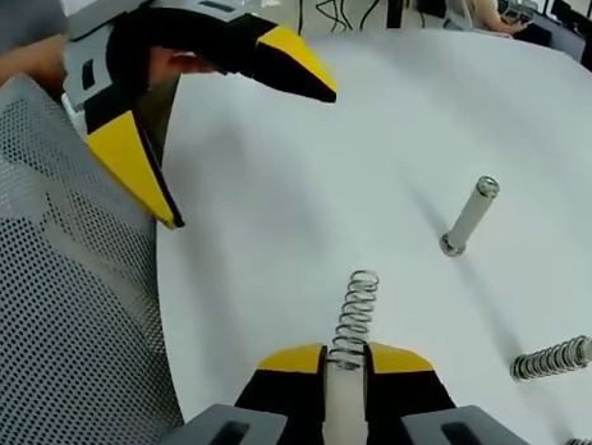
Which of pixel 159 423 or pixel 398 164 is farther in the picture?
pixel 398 164

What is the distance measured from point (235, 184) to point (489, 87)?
0.346 m

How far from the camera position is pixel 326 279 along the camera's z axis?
0.499ft

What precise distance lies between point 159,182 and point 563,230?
0.874 feet

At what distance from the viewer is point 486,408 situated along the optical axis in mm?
91

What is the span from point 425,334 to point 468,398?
46 millimetres

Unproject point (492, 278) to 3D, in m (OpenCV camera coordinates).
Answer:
(0.120, 0.035, 0.133)

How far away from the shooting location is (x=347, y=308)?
13.9 centimetres

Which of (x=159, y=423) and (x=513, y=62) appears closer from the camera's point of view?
(x=159, y=423)

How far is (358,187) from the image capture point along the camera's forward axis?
0.616 ft

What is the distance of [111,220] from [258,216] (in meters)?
0.114

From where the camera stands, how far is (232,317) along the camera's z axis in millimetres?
147

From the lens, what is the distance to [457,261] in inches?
5.68

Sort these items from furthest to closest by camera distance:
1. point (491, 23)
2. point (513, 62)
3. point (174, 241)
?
point (491, 23)
point (513, 62)
point (174, 241)

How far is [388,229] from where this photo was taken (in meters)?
0.165

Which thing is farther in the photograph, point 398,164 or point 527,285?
point 398,164

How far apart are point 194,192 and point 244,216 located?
55 millimetres

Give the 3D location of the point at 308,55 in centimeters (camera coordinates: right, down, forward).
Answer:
(0.3, -8.2, 11.5)

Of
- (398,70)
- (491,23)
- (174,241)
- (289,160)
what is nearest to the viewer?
(174,241)

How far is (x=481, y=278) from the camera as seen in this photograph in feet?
0.442

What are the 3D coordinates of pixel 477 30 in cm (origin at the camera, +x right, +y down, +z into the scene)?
(112.8, -130.6, 114.6)

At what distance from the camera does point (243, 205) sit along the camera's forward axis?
193 mm
